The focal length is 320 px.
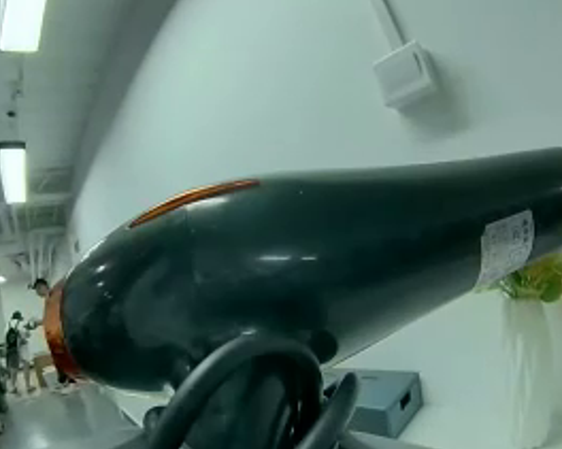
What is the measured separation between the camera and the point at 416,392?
19.75 inches

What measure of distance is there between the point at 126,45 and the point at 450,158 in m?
1.762

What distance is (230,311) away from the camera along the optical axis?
0.098 metres

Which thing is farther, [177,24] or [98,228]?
[98,228]

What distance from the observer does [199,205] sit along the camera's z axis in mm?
107

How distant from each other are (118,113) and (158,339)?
197.1cm

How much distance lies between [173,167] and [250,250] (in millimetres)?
1199

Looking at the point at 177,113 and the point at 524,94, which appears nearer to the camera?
the point at 524,94

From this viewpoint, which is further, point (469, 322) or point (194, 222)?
point (469, 322)

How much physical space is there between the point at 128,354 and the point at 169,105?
1.280m

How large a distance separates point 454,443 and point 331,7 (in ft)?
2.717

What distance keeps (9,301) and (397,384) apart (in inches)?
209.08

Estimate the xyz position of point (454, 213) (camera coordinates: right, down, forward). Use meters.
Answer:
(0.065, -0.005, 0.116)

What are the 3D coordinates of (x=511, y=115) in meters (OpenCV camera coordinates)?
(0.329, -0.163, 0.410)

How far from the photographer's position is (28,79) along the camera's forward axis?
5.593ft

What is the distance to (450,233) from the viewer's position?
11.4 cm

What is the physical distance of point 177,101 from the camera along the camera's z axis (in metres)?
1.144

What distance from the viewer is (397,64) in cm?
49.1

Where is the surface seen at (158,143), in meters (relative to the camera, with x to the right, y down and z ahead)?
(-0.506, -0.350, 1.293)

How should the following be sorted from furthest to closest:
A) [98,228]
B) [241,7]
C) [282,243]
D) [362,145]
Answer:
[98,228]
[241,7]
[362,145]
[282,243]

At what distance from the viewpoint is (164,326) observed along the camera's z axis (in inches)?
3.73

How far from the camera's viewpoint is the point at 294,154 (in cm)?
73.2

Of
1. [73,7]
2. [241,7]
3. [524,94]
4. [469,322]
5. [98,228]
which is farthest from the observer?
[98,228]
